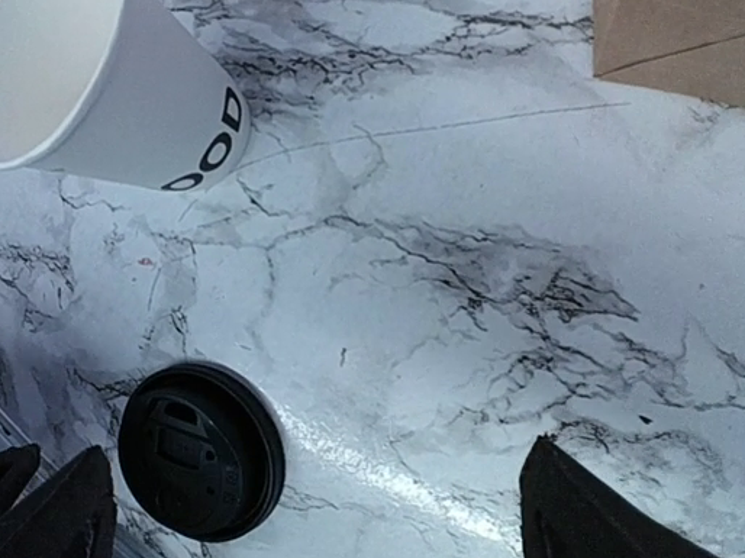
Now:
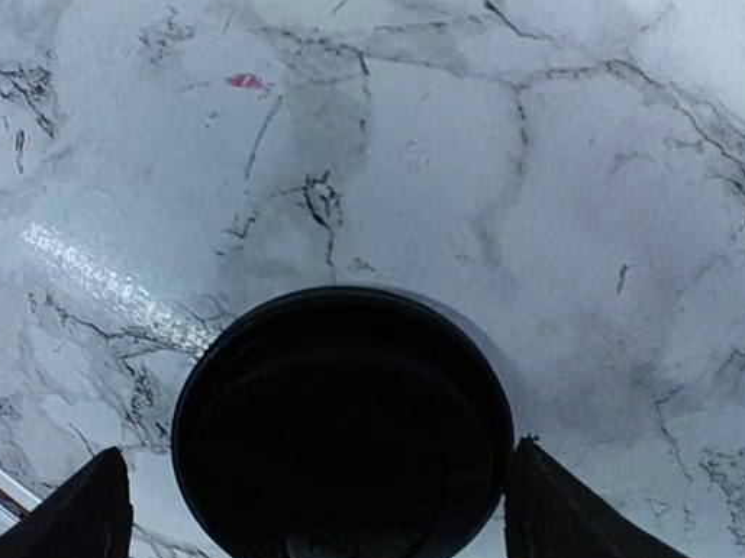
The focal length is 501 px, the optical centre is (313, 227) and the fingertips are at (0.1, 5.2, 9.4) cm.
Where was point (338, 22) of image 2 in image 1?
[182, 225]
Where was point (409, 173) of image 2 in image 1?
[215, 303]
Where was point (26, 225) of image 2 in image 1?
[65, 334]
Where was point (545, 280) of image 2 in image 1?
[290, 359]
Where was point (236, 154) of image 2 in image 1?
[144, 299]
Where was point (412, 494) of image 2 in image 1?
[207, 470]
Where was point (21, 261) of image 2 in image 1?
[63, 352]
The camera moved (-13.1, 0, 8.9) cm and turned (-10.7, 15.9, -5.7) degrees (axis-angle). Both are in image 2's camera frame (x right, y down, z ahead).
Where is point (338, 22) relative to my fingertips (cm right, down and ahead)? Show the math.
Same point in image 1: (182, 225)
Lens distortion: small
With the camera's turn undone = (182, 225) rotated by (10.7, -15.9, 5.7) degrees = (18, 101)
Parallax in x = 18 - 338 = -320 px
Pixels from centre = 18 - 313 = -295 px
Depth = (focal length * move right - pixels from centre * move ahead) / parallax = (501 * (-13.1) - (-295) * 8.9) / (-320) = (-6563.1 - (-2625.5)) / (-320) = -3937.6 / (-320) = 12.3 cm
Right of the camera ≈ 0.7 cm
Down from the camera ≈ -5.3 cm
From the fingertips = (right, down, depth) - fingertips = (0.7, -5.3, 12.3) - (0.1, 5.2, 9.4) = (0.6, -10.5, 2.9) cm
Would the fingertips close on that exact spot? no
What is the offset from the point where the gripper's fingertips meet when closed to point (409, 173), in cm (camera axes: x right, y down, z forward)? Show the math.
Same point in image 1: (215, 303)
Lens distortion: small
With the camera's turn undone = (215, 303) rotated by (10.7, -15.9, 5.7) degrees = (57, 193)
Parallax in x = 57 - 409 = -352 px
Pixels from centre = 57 - 313 = -256 px
Depth = (focal length * move right - pixels from centre * move ahead) / parallax = (501 * (-13.1) - (-256) * 8.9) / (-352) = (-6563.1 - (-2278.4)) / (-352) = -4284.7 / (-352) = 12.2 cm
Right of the camera = (x - centre x) * depth / focal length = (409 - 313) * 12.2 / 501 = 2.3 cm
Down from the camera = (y - centre y) * depth / focal length = (173 - 227) * 12.2 / 501 = -1.3 cm
From the fingertips = (right, down, depth) - fingertips = (2.3, -1.3, 12.2) - (0.1, 5.2, 9.4) = (2.2, -6.5, 2.8) cm
Would the fingertips close on that exact spot? no
